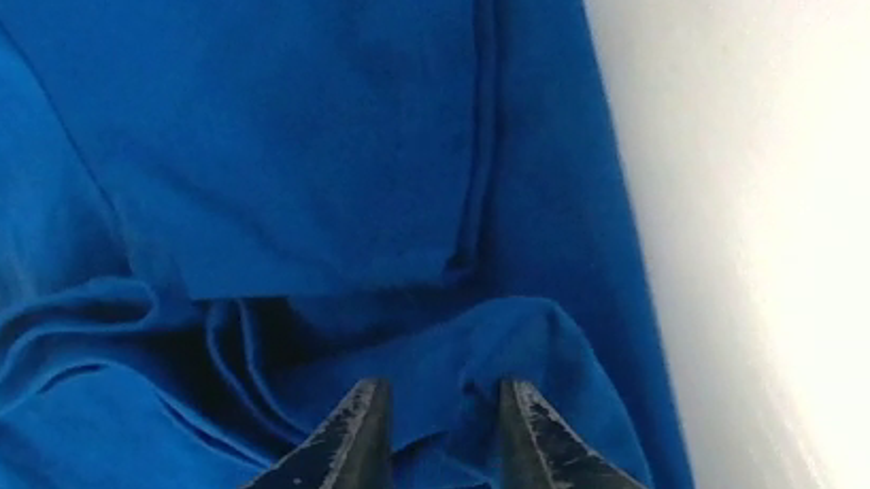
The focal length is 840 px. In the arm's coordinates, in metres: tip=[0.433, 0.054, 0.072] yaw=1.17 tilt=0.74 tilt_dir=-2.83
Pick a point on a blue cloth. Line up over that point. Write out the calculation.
Blue cloth: pixel (224, 64)
Where the gripper would land: (495, 357)
Error right in the picture: about -0.085 m
Error up in the picture: about 0.052 m
Picture right, in the arm's axes = (cos(yaw), sin(yaw)) = (cos(1.17), sin(1.17)) = (0.390, 0.921)
Picture up, in the arm's axes = (-sin(yaw), cos(yaw)) = (-0.921, 0.390)
Move = error right * picture right + error up * picture up = -0.085 * (0.390, 0.921) + 0.052 * (-0.921, 0.390) = (-0.081, -0.058) m
Target = tip + move = (0.433, 0.054) + (-0.081, -0.058) = (0.352, -0.004) m
Length of the move = sqrt((-0.081)^2 + (-0.058)^2) = 0.100 m
Already lined up (within 0.02 m)? 0.100 >= 0.02, so no
